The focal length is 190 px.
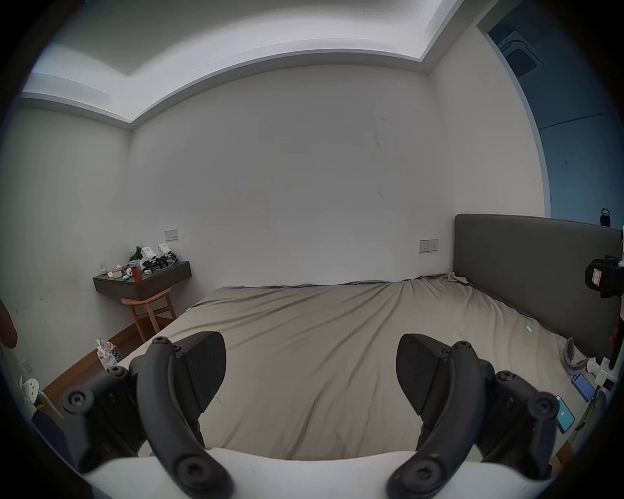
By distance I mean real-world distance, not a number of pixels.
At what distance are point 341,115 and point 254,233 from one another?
3.676 ft

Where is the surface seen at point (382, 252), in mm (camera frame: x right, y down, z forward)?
(525, 26, 1336)

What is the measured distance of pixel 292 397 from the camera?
45.3 centimetres

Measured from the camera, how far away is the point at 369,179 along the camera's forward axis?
1.25m

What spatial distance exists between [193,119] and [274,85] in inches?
31.12

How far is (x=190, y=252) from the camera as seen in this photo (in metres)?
1.43

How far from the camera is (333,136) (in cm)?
121.0

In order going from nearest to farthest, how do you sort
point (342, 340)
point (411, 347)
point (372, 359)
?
point (411, 347)
point (372, 359)
point (342, 340)

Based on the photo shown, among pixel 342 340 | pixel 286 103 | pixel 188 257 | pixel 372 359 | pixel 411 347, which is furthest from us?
pixel 188 257

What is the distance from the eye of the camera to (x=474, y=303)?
79.3 cm

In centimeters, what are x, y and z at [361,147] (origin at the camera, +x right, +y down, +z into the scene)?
(36.0, -74.4, 121.3)

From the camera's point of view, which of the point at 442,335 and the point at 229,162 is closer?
the point at 442,335

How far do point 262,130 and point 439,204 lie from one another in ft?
4.92

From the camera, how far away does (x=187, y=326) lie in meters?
0.82

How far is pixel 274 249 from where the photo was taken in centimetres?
137.6

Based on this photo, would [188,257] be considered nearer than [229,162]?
No

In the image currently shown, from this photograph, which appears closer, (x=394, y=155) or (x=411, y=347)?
(x=411, y=347)

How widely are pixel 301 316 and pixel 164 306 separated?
1.28 m

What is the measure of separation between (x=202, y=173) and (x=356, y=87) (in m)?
1.44

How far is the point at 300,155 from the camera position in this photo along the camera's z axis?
125.0cm

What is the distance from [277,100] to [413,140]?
44.10 inches

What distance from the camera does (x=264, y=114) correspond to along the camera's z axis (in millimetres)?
1201

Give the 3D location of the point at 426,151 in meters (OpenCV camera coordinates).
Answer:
(0.898, -0.772, 1.172)
